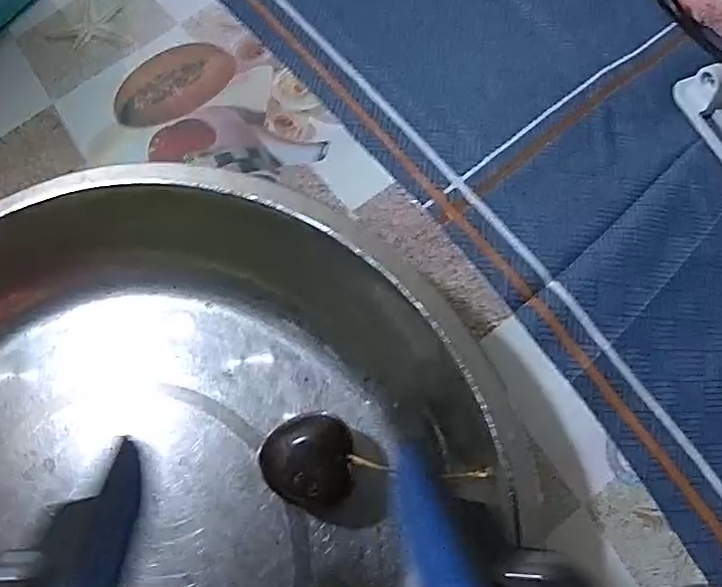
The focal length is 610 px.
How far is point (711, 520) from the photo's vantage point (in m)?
0.17

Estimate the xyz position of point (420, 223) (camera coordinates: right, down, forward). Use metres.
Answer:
(0.021, -0.024, 0.208)

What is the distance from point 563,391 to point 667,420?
40 millimetres

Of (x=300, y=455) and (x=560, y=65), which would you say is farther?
(x=560, y=65)

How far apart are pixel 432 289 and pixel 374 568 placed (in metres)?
0.08

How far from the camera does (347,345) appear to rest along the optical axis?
0.600ft

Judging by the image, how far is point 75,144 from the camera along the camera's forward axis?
0.722 ft

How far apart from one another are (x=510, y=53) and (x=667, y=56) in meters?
0.08

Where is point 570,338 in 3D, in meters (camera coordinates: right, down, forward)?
(0.069, 0.015, 0.193)

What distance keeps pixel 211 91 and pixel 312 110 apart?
43 mm

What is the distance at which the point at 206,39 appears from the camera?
240 mm

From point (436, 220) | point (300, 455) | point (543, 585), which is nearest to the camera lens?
point (543, 585)

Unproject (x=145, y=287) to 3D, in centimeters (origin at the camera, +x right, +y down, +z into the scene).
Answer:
(-7.1, -0.2, 19.4)

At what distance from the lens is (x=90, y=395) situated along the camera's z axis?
184 mm

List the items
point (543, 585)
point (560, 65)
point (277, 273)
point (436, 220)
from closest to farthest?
1. point (543, 585)
2. point (277, 273)
3. point (436, 220)
4. point (560, 65)

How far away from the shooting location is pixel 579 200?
0.21 metres

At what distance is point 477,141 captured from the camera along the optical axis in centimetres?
22.1

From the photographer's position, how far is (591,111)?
0.23m

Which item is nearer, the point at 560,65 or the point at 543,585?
the point at 543,585

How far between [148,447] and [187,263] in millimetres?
61

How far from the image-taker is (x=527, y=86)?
0.761ft

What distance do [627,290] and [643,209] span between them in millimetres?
35
